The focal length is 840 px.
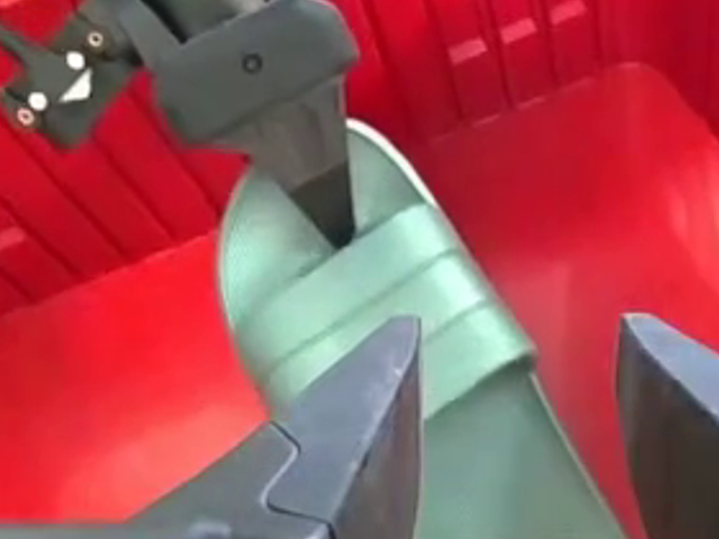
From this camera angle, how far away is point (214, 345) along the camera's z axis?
344mm

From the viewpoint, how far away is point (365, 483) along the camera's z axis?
68mm

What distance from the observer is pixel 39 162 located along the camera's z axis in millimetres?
331

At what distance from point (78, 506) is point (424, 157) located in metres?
0.193

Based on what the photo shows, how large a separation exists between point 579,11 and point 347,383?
297mm

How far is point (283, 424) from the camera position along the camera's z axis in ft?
0.247

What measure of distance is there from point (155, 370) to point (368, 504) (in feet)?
0.944

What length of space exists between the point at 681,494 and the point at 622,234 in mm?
248

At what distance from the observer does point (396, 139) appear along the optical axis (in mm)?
362

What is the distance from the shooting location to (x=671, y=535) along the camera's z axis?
0.280ft

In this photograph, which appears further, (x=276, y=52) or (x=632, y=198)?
(x=632, y=198)

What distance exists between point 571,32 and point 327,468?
316 millimetres

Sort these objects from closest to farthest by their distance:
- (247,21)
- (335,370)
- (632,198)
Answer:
(335,370) < (247,21) < (632,198)

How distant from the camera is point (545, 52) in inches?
13.75

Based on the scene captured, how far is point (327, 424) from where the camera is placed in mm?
75

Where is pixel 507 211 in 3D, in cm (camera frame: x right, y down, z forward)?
(6.1, -2.4, 33.8)

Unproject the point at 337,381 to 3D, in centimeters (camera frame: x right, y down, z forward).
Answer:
(-0.2, 1.1, 8.4)

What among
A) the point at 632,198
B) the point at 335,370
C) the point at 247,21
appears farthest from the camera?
the point at 632,198

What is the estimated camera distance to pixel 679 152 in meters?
0.329

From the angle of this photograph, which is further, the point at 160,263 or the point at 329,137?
the point at 160,263

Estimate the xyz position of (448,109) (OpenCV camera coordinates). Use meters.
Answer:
(0.039, -0.070, 0.357)

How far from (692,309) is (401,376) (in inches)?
9.38
